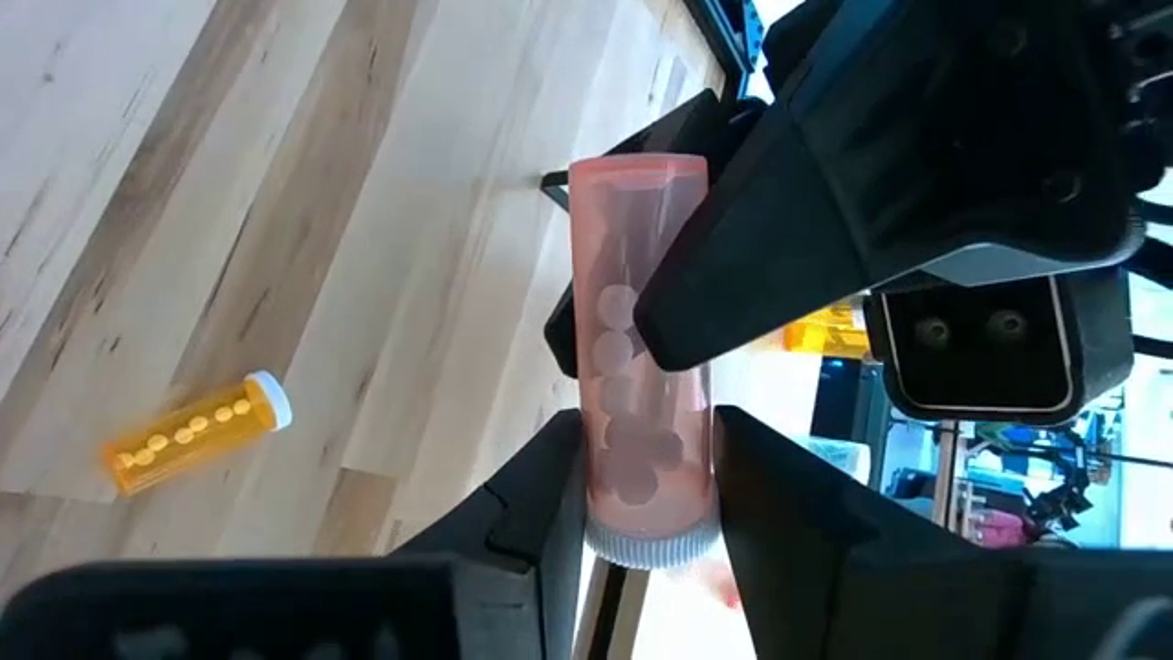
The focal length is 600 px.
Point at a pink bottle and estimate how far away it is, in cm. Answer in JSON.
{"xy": [636, 193], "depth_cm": 9.7}
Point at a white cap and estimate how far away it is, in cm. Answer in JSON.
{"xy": [263, 378], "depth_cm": 25.2}
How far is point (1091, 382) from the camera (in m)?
0.146
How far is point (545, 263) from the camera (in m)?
0.421
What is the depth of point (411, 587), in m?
0.035
